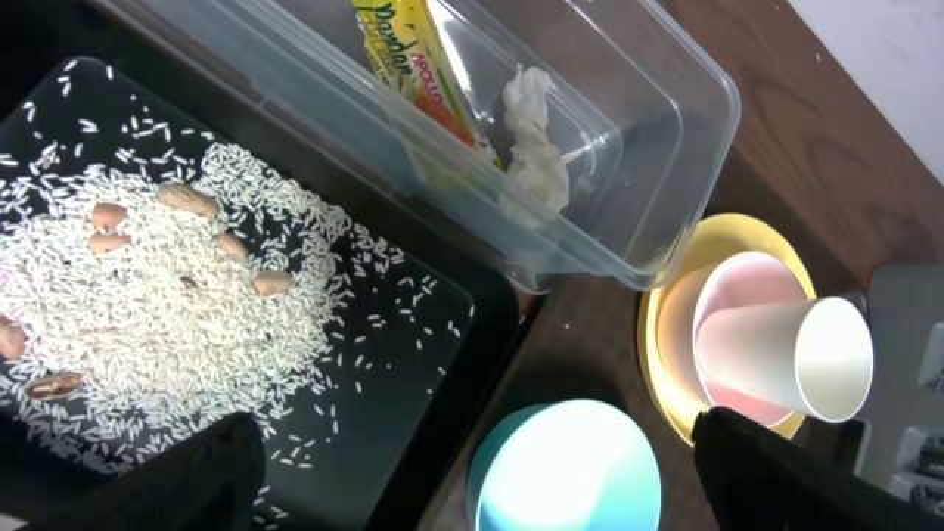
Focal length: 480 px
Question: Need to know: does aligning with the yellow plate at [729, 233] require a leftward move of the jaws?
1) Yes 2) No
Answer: 2

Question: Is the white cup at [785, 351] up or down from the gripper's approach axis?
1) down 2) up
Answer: 1

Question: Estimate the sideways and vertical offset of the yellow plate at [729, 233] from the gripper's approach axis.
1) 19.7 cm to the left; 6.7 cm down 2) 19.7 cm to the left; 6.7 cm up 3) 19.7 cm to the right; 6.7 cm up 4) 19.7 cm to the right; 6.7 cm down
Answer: 4

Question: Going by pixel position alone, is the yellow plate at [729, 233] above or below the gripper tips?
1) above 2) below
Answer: 1

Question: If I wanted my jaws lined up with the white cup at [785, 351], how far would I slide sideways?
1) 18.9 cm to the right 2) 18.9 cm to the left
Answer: 1

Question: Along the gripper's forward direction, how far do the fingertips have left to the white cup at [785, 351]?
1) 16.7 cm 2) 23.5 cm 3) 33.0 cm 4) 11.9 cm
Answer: 1

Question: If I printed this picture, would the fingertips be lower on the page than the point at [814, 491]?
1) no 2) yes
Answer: 1

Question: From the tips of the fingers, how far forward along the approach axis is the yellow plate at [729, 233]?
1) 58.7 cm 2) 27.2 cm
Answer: 2

